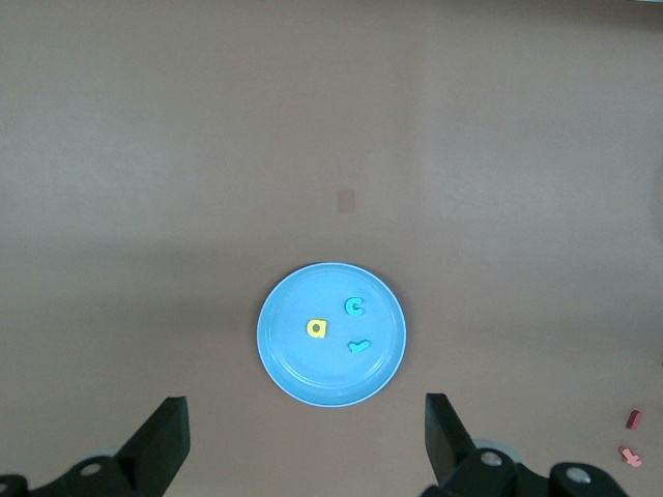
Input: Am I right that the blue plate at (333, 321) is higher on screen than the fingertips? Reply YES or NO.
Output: YES
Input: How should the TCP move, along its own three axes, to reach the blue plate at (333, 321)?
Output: right: 0.3 inches, down: 2.6 inches and forward: 15.0 inches
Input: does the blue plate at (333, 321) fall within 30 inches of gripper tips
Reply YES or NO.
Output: YES
